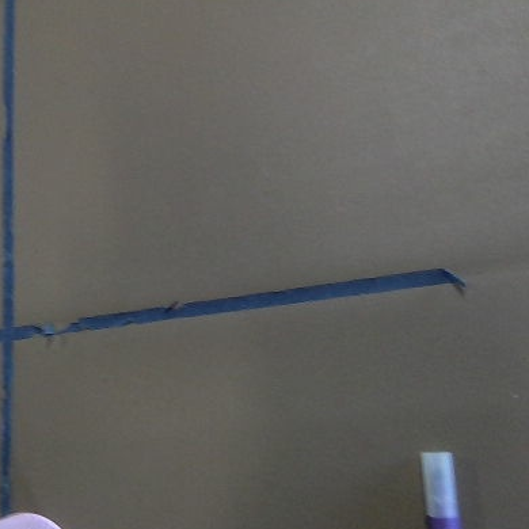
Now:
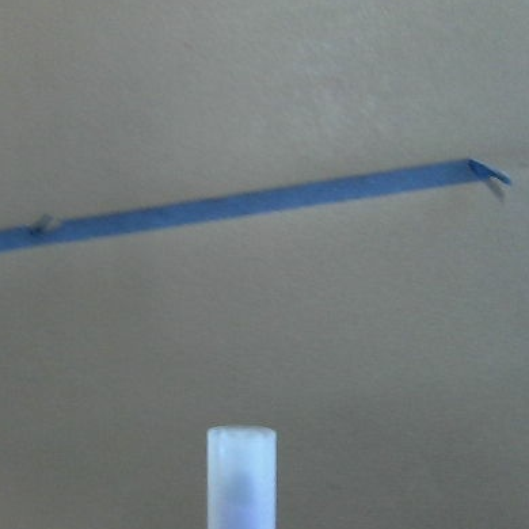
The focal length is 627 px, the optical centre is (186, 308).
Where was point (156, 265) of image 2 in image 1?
[241, 332]
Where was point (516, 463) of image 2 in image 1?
[461, 466]
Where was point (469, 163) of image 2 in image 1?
[442, 271]
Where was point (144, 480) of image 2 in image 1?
[230, 464]
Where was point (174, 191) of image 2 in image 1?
[253, 286]
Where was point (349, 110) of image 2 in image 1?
[365, 235]
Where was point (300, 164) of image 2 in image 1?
[332, 270]
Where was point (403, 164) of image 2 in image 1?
[399, 272]
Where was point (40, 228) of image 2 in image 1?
[171, 308]
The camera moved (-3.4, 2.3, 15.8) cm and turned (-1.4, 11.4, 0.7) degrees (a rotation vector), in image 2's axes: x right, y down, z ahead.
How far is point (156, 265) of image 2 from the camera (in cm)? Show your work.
Same point in image 1: (241, 332)
Lens distortion: small
Without the rotation = (241, 332) rotated by (1.4, -11.4, -0.7) degrees = (116, 317)
Disparity in y = 317 − 265 = 52 px
Pixels from centre = 317 − 308 = 9 px
Depth = (focal length × move down − pixels from centre × move ahead) / disparity = (627 × 2.3 − 9 × 15.8) / 52 = (1442.1 − 142.2) / 52 = 1299.9 / 52 = 25.0 cm
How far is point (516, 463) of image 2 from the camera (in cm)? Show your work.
Same point in image 1: (461, 466)
Lens distortion: small
Without the rotation = (461, 466) rotated by (1.4, -11.4, -0.7) degrees = (323, 438)
Disparity in x = 323 − 516 = -193 px
Pixels from centre = 323 − 186 = 137 px
Depth = (focal length × move right − pixels from centre × move ahead) / disparity = (627 × (-3.4) − 137 × 15.8) / (-193) = (-2131.8 − 2164.6) / (-193) = -4296.4 / (-193) = 22.3 cm
